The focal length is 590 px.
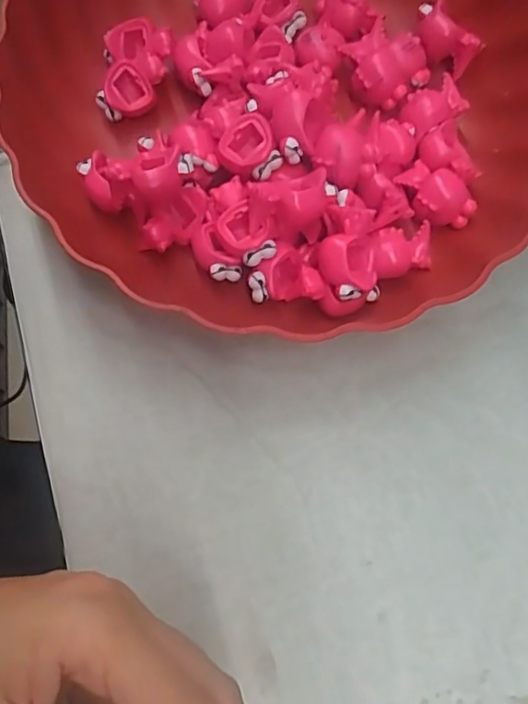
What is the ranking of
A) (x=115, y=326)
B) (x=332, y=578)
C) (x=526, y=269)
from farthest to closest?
(x=526, y=269), (x=115, y=326), (x=332, y=578)

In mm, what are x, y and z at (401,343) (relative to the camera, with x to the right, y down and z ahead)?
(62, -4, 274)

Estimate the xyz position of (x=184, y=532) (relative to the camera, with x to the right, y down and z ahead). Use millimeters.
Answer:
(-31, 71, 229)

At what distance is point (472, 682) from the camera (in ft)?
0.747

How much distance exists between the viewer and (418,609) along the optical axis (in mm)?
234

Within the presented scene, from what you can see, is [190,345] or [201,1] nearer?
[190,345]

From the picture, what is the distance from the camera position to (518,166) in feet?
0.903

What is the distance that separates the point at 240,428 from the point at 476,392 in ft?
0.346

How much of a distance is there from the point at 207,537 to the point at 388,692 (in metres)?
0.088

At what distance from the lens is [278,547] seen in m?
0.233

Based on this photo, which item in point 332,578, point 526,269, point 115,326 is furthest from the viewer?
point 526,269

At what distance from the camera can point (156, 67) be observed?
0.918 feet

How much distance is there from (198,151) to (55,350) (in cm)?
10.8

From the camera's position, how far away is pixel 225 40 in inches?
10.92

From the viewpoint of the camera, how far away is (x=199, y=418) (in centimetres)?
25.2

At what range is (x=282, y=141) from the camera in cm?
24.7

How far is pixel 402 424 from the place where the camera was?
0.257 m

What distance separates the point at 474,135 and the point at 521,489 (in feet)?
0.574

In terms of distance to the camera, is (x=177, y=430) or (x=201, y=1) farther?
(x=201, y=1)

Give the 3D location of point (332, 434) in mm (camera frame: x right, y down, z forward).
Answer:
(28, 35, 252)

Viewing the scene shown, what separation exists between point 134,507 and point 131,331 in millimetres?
79

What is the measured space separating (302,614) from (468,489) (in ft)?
0.280

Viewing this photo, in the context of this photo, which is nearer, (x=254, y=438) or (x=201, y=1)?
(x=254, y=438)
